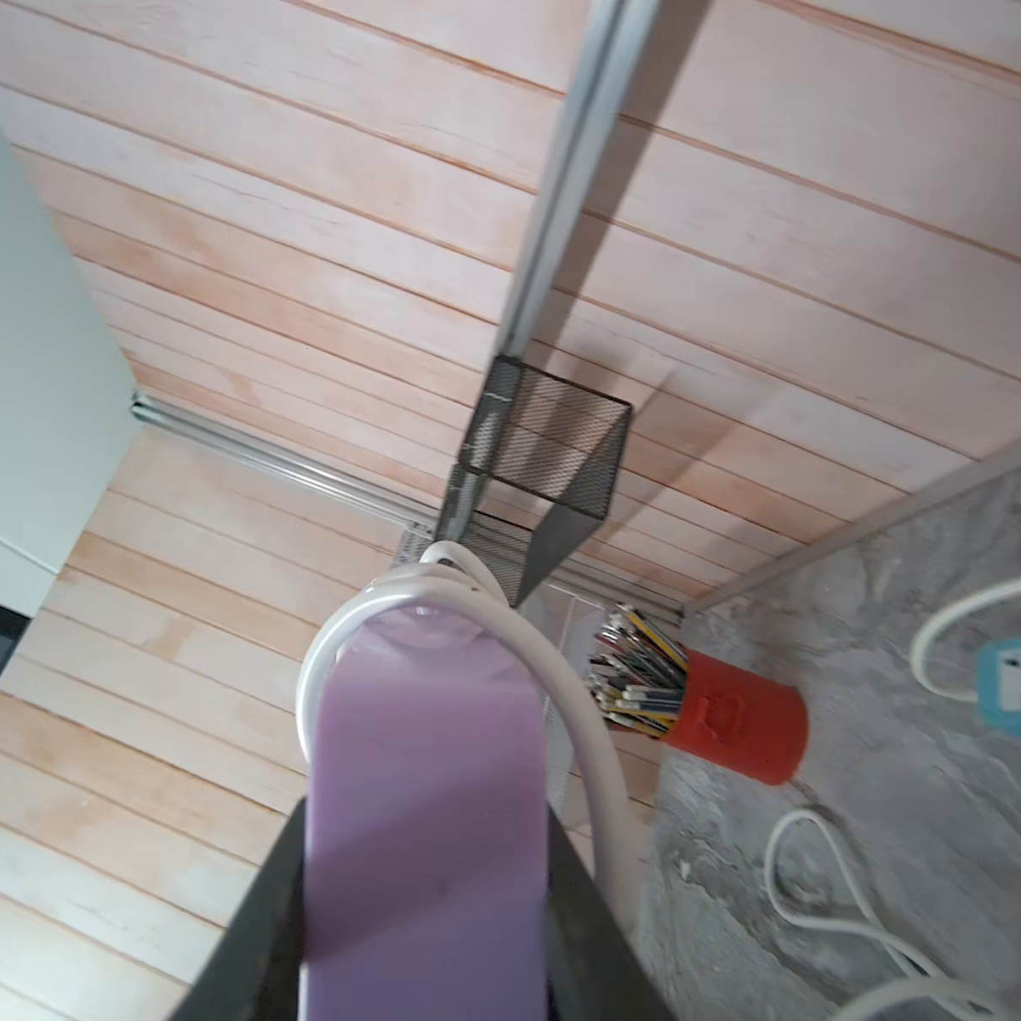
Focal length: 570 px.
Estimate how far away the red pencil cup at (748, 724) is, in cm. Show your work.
Actual size ≈ 11.8 cm
Edge pixels: (683, 699), (805, 746)
Size in pixels = √((805 - 683)² + (746 - 699)²) = 131 px
Distance from the camera = focal length × actual size / size in pixels = 570 × 11.8 / 131 = 51.3 cm
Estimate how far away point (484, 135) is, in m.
0.411
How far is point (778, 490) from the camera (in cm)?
58.2
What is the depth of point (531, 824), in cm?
7.6
